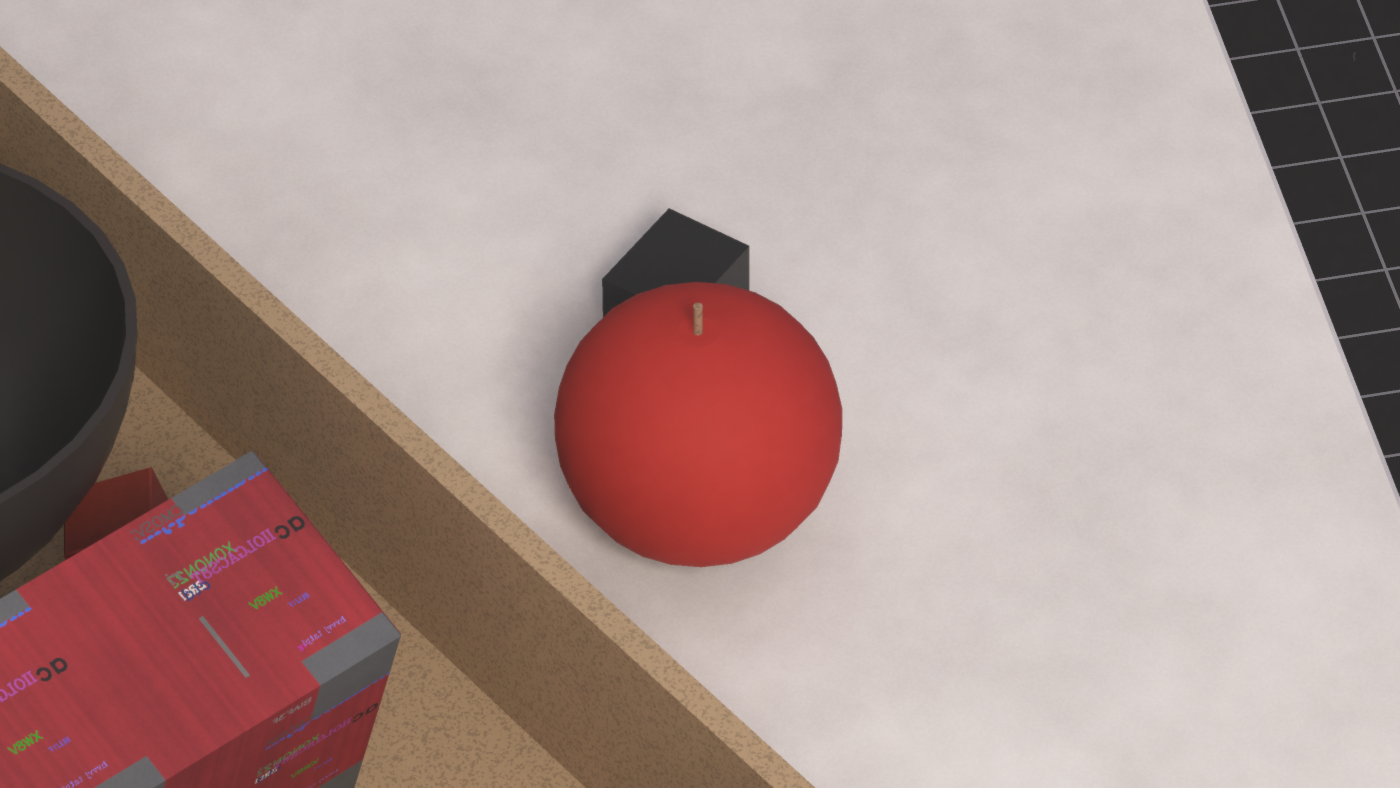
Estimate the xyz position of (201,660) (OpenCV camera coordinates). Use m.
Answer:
(-0.127, 0.068, 1.598)

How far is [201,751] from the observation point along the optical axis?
1585mm

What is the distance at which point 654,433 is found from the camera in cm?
170.2

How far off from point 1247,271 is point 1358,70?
1.301 metres

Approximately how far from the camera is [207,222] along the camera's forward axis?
6.055 ft

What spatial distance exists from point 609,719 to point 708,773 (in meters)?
0.044

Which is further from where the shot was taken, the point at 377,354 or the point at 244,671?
the point at 377,354

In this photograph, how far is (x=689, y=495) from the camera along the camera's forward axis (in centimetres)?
170.4

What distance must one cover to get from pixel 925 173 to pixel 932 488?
127 millimetres

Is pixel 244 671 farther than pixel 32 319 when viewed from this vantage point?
No

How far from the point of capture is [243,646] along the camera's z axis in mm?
1602

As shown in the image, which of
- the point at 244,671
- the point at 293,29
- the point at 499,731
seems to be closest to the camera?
the point at 244,671

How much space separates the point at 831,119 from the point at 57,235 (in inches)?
10.78

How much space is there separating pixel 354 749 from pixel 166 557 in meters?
0.085

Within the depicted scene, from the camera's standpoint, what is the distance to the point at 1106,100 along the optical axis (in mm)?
1880

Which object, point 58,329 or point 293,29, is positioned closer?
point 58,329

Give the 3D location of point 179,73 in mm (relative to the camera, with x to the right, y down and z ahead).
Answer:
(-157, -97, 1889)

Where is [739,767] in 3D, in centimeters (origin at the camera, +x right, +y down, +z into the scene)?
(1.0, 9.6, 161.0)

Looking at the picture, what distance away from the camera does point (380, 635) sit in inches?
63.43

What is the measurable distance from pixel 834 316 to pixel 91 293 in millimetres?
236

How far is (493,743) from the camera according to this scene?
1704mm

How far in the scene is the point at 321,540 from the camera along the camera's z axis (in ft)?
5.321

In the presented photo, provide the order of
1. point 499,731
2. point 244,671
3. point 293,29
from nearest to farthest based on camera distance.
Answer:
point 244,671
point 499,731
point 293,29
